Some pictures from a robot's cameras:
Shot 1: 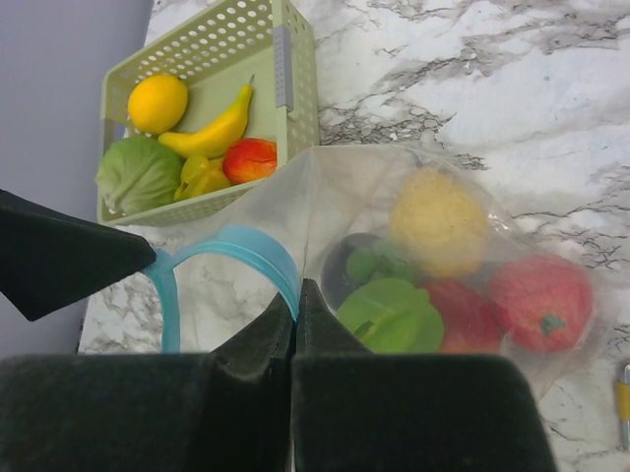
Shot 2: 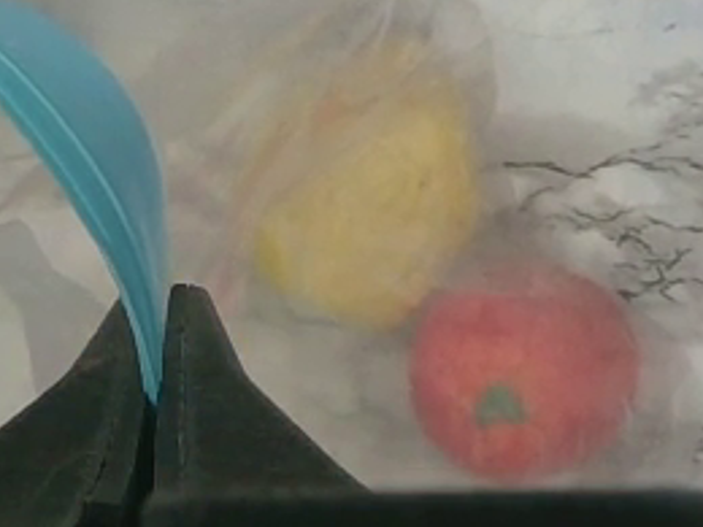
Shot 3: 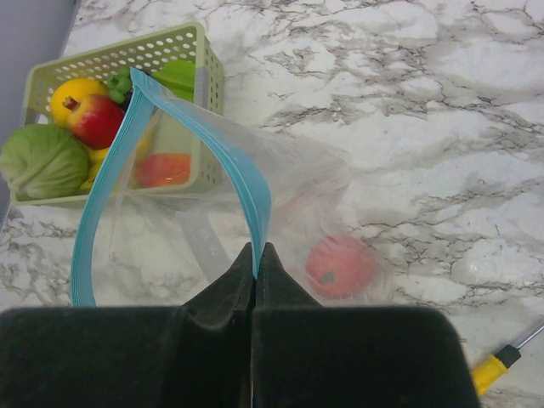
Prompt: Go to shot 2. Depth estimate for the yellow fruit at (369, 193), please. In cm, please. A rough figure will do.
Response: roughly 32 cm

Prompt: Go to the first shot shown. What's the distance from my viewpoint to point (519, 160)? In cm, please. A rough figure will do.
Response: roughly 31 cm

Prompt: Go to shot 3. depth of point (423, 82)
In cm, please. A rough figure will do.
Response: roughly 39 cm

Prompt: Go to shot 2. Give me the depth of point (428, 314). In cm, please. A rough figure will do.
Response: roughly 35 cm

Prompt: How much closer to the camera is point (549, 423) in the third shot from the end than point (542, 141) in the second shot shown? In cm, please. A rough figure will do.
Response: 8 cm

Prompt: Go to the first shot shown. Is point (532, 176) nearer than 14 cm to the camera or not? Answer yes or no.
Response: no

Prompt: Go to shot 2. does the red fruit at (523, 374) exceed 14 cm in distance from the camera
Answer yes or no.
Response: yes

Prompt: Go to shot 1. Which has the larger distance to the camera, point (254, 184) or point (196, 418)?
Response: point (254, 184)

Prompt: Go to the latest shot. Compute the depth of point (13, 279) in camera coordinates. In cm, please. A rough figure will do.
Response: roughly 53 cm

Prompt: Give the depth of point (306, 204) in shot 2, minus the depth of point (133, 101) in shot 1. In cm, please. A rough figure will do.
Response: -17 cm

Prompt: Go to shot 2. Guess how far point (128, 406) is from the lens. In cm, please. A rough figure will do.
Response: roughly 10 cm

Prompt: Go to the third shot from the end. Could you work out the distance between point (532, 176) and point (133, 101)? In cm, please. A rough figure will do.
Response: roughly 47 cm

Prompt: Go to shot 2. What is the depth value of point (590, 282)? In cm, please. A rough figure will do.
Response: roughly 36 cm

